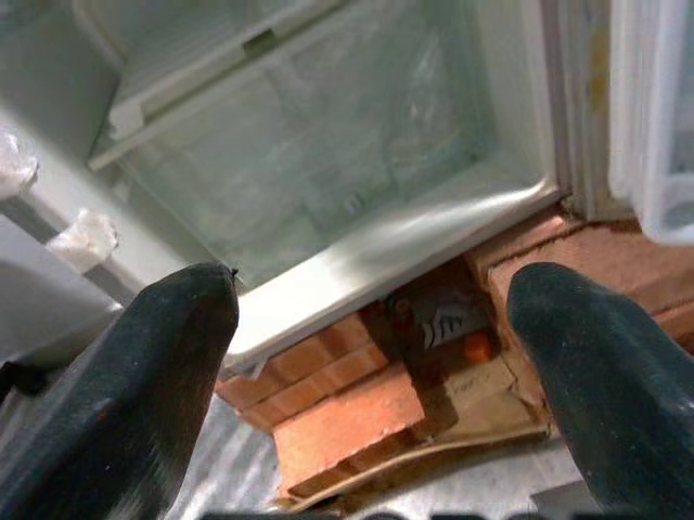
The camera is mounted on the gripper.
From where this photo was taken, how far away is pixel (410, 81)? Give it in inches. Answer in a sentence. -> The depth of pixel (410, 81) is 17.5 in.
What's the camera's distance to pixel (217, 177)? Give it in inches. Answer in a sentence. -> The camera's distance to pixel (217, 177) comes out to 17.5 in.
How far does pixel (335, 68) lie from the point of view of this shot? Give it in inches. Answer in a sentence. -> The camera is separated from pixel (335, 68) by 16.1 in.
Work out how far pixel (370, 69) is from the camera's viewpoint. Give it in inches. Answer in a sentence. -> From the viewpoint of this photo, pixel (370, 69) is 16.6 in away.
How far is pixel (556, 218) from me, looking through this camera? Give it in inches. Answer in a sentence. -> Pixel (556, 218) has a depth from the camera of 19.0 in.
What's the spatial distance between pixel (335, 68) and pixel (370, 69)? Give it in inches. Answer in a sentence. -> The Euclidean distance from pixel (335, 68) to pixel (370, 69) measures 1.4 in.
I need to know which is nearer the camera, pixel (251, 230) or pixel (207, 456). Answer in a sentence. -> In the depth comparison of pixel (251, 230) and pixel (207, 456), the closer one is pixel (251, 230).
How far does pixel (207, 456) sit from pixel (556, 218)? Give it in inches. Answer in a sentence. -> Measured in 3D, the distance from pixel (556, 218) to pixel (207, 456) is 24.9 in.
